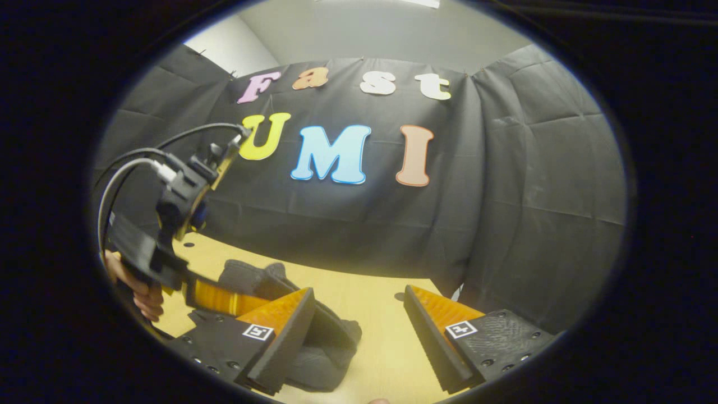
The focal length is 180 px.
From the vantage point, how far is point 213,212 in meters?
0.90

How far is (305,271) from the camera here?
0.64 m

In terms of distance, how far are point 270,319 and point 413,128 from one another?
93.3 centimetres

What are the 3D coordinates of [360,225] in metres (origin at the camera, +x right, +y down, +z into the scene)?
(0.029, 0.028, 0.818)

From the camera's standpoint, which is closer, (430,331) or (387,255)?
(430,331)

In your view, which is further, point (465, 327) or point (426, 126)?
point (426, 126)

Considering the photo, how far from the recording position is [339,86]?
81.2cm

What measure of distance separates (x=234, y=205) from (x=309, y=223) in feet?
1.59

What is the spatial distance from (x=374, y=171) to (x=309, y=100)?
64.3 centimetres

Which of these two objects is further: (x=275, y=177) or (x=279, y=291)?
(x=275, y=177)

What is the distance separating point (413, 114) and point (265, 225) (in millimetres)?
991

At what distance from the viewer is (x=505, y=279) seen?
480mm

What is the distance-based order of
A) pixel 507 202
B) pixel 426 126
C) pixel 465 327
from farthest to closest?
pixel 426 126, pixel 507 202, pixel 465 327

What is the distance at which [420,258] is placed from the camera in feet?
2.54

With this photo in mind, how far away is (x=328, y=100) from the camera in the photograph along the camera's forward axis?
823 mm

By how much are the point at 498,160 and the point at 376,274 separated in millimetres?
825

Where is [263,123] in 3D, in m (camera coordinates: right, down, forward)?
(-0.551, -0.660, 0.877)

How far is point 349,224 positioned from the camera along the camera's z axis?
0.83m

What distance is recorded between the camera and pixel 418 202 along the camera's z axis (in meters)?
0.77

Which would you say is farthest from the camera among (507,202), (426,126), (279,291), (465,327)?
(426,126)

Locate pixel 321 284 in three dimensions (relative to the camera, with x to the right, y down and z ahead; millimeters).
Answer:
(-109, 240, 565)

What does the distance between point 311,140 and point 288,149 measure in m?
0.13

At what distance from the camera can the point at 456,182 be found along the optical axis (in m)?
0.73
